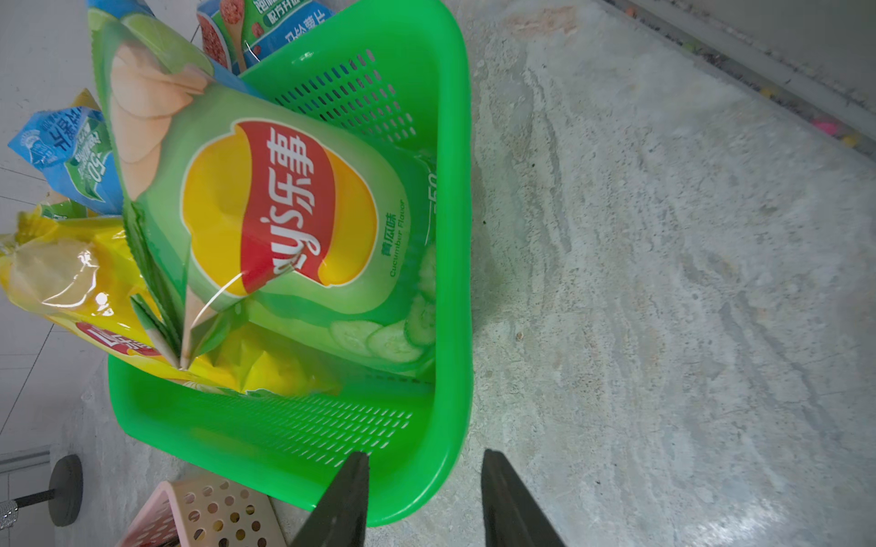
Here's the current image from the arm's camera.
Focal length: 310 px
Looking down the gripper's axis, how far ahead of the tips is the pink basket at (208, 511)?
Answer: 9.2 cm
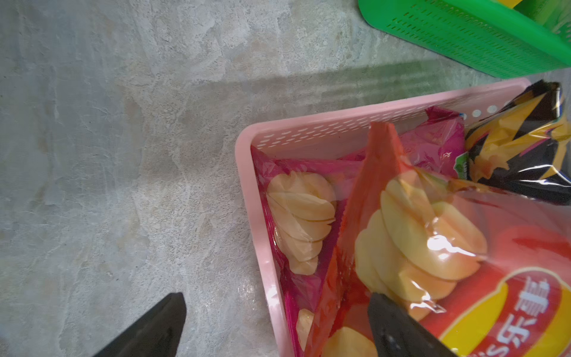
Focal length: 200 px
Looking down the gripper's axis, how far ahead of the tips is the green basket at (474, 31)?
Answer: 21.1 cm
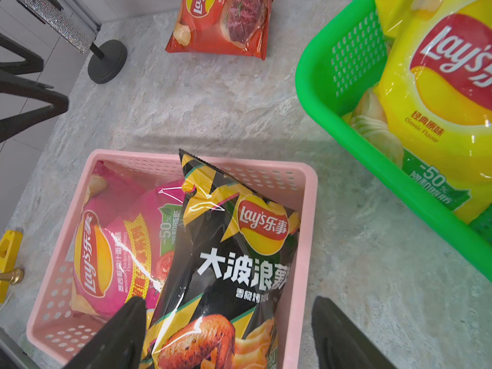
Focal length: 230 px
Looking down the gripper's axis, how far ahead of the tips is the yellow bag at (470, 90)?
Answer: 10.9 cm
